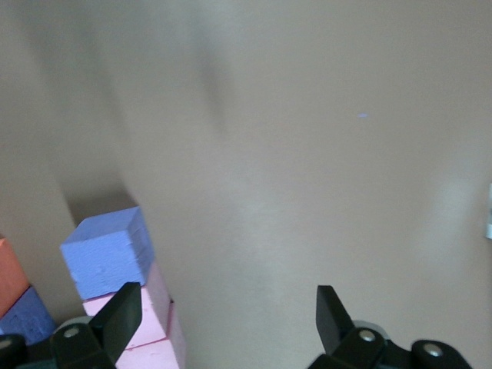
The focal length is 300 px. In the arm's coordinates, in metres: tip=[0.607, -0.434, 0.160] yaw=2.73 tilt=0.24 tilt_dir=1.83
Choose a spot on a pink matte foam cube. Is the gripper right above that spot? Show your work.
Pink matte foam cube: at (156, 300)
Spot straight below the gripper: (214, 203)
Error right in the image ≈ -0.065 m
Error up in the image ≈ -0.082 m
Image right, in the arm's axes = (cos(yaw), sin(yaw)) = (cos(2.73), sin(2.73)) = (-0.916, 0.400)
Image up, in the arm's axes = (-sin(yaw), cos(yaw)) = (-0.400, -0.916)
Move = error right · image right + error up · image up = -0.065 · (-0.916, 0.400) + (-0.082) · (-0.400, -0.916) = (0.092, 0.049) m
New position = tip + move = (0.607, -0.434) + (0.092, 0.049) = (0.699, -0.385) m
Distance to move = √(0.092² + 0.049²) = 0.104 m
Lined up (within 0.02 m)? 0.104 ≥ 0.02, so no
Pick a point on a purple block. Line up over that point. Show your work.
Purple block: at (108, 253)
Spot straight below the gripper: (214, 203)
Error right in the image ≈ -0.095 m
Error up in the image ≈ -0.017 m
Image right, in the arm's axes = (cos(yaw), sin(yaw)) = (cos(2.73), sin(2.73)) = (-0.916, 0.400)
Image up, in the arm's axes = (-sin(yaw), cos(yaw)) = (-0.400, -0.916)
Move = error right · image right + error up · image up = -0.095 · (-0.916, 0.400) + (-0.017) · (-0.400, -0.916) = (0.094, -0.022) m
New position = tip + move = (0.607, -0.434) + (0.094, -0.022) = (0.701, -0.456) m
Distance to move = √(0.094² + (-0.022)²) = 0.097 m
Lined up before the move (within 0.02 m)? 0.097 ≥ 0.02, so no
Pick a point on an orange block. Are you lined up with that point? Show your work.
Orange block: at (14, 284)
Spot straight below the gripper: (214, 203)
Error right in the image ≈ -0.207 m
Error up in the image ≈ -0.066 m
Image right, in the arm's axes = (cos(yaw), sin(yaw)) = (cos(2.73), sin(2.73)) = (-0.916, 0.400)
Image up, in the arm's axes = (-sin(yaw), cos(yaw)) = (-0.400, -0.916)
Move = error right · image right + error up · image up = -0.207 · (-0.916, 0.400) + (-0.066) · (-0.400, -0.916) = (0.216, -0.022) m
New position = tip + move = (0.607, -0.434) + (0.216, -0.022) = (0.823, -0.456) m
Distance to move = √(0.216² + (-0.022)²) = 0.217 m
Lined up (within 0.02 m)? 0.217 ≥ 0.02, so no
